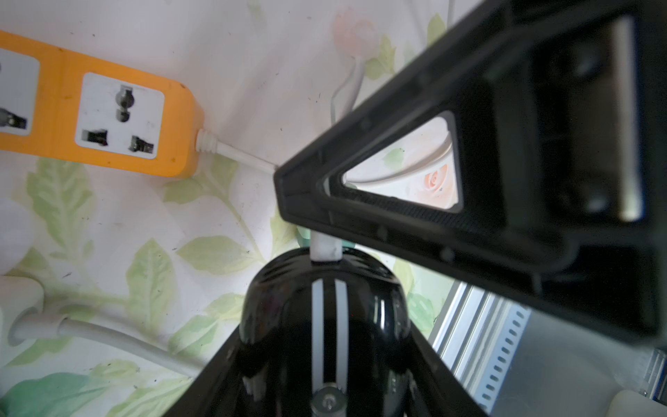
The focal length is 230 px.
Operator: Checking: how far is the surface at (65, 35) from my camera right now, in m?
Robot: 0.130 m
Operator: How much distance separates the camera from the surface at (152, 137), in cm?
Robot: 12.2 cm
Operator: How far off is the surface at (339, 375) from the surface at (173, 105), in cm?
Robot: 14.0 cm
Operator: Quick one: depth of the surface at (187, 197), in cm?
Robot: 15.6 cm
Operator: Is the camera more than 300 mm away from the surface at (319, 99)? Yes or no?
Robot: no
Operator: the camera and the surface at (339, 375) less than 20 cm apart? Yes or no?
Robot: yes
